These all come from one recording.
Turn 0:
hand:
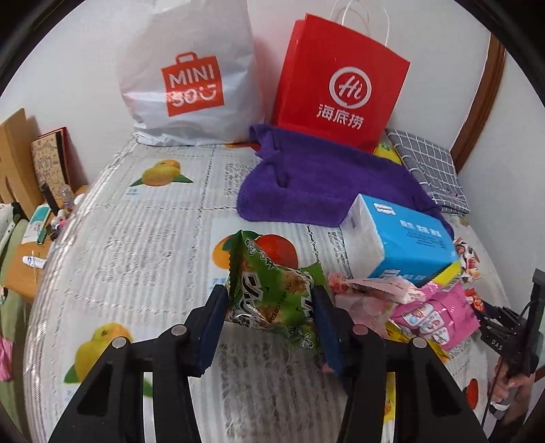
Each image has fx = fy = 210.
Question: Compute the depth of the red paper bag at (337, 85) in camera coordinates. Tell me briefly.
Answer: About 28 cm from the camera.

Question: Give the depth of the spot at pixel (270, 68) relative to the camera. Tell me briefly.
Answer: Estimated at 34 cm.

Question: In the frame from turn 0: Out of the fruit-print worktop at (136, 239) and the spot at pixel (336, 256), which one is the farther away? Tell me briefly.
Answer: The spot at pixel (336, 256), by depth.

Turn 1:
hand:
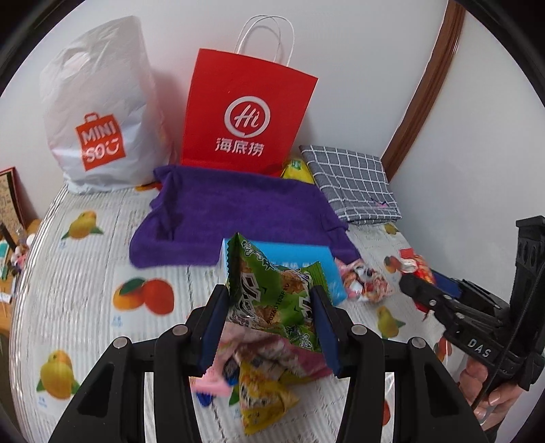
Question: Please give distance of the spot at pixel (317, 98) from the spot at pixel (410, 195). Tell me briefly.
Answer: Best guess: 47 cm.

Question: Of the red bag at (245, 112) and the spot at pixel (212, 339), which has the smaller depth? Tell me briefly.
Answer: The spot at pixel (212, 339) is in front.

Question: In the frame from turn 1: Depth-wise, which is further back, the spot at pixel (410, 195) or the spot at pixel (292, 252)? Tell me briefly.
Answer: The spot at pixel (410, 195) is the more distant one.

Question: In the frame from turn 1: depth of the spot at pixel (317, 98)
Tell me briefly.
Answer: Depth: 45 cm.

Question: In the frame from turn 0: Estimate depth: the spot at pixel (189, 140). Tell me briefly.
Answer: Roughly 32 cm from the viewpoint.

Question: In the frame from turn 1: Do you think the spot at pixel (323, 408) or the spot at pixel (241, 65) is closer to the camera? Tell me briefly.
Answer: The nearer one is the spot at pixel (323, 408).

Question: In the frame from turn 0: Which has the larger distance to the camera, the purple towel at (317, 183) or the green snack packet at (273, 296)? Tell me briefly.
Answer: The purple towel is the farther one.

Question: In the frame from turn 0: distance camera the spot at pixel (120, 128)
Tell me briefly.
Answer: Estimated at 37 cm.

